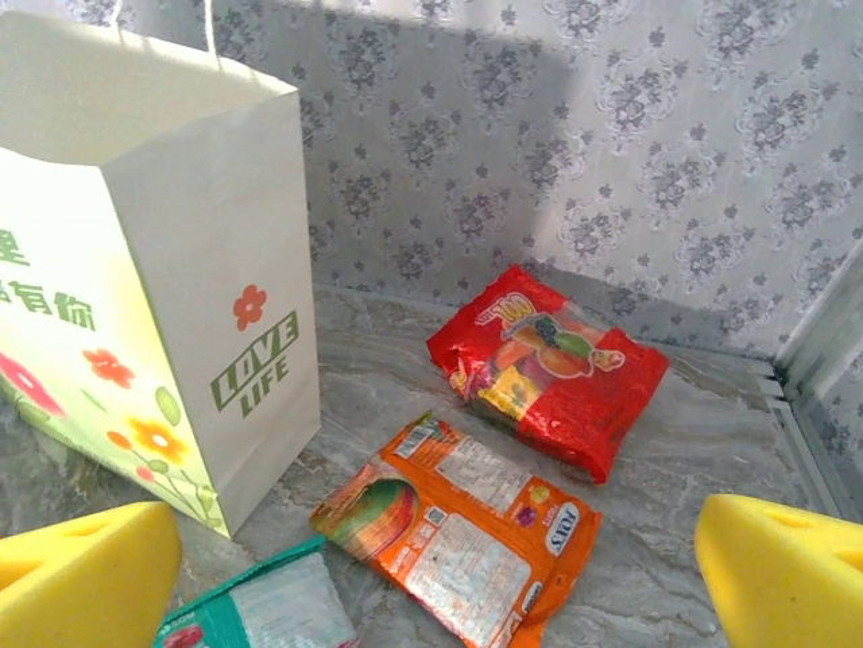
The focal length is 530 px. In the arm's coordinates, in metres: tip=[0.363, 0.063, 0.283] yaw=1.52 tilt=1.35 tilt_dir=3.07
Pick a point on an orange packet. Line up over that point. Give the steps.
Orange packet: at (459, 525)
Going straight down, the gripper lands: below the picture
Gap right in the picture: about 0.036 m
Gap up in the picture: about 0.140 m
Picture right, in the arm's axes = (cos(yaw), sin(yaw)) = (cos(1.52), sin(1.52)) = (0.051, 0.999)
Picture up, in the arm's axes = (-sin(yaw), cos(yaw)) = (-0.999, 0.051)
Move = gap right * picture right + gap up * picture up = 0.036 * (0.051, 0.999) + 0.140 * (-0.999, 0.051) = (-0.138, 0.043) m
Target = tip + move = (0.363, 0.063) + (-0.138, 0.043) = (0.225, 0.106) m
Distance to move = sqrt((-0.138)^2 + 0.043^2) = 0.145 m
Lined up already (within 0.02 m)? 0.145 >= 0.02, so no
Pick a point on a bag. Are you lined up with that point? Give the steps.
Bag: at (149, 243)
Going straight down, the gripper lands: below the picture
Gap right in the picture: about -0.113 m
Gap up in the picture: about 0.133 m
Picture right, in the arm's axes = (cos(yaw), sin(yaw)) = (cos(1.52), sin(1.52)) = (0.051, 0.999)
Picture up, in the arm's axes = (-sin(yaw), cos(yaw)) = (-0.999, 0.051)
Move = gap right * picture right + gap up * picture up = -0.113 * (0.051, 0.999) + 0.133 * (-0.999, 0.051) = (-0.139, -0.106) m
Target = tip + move = (0.363, 0.063) + (-0.139, -0.106) = (0.224, -0.043) m
Distance to move = sqrt((-0.139)^2 + (-0.106)^2) = 0.175 m
Lined up (within 0.02 m)? 0.175 >= 0.02, so no
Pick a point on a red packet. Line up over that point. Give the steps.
Red packet: at (546, 365)
Going straight down, the gripper lands: below the picture
Gap right in the picture: about 0.107 m
Gap up in the picture: about 0.261 m
Picture right, in the arm's axes = (cos(yaw), sin(yaw)) = (cos(1.52), sin(1.52)) = (0.051, 0.999)
Picture up, in the arm's axes = (-sin(yaw), cos(yaw)) = (-0.999, 0.051)
Move = gap right * picture right + gap up * picture up = 0.107 * (0.051, 0.999) + 0.261 * (-0.999, 0.051) = (-0.255, 0.120) m
Target = tip + move = (0.363, 0.063) + (-0.255, 0.120) = (0.108, 0.183) m
Distance to move = sqrt((-0.255)^2 + 0.120^2) = 0.282 m
Lined up already (within 0.02 m)? 0.282 >= 0.02, so no
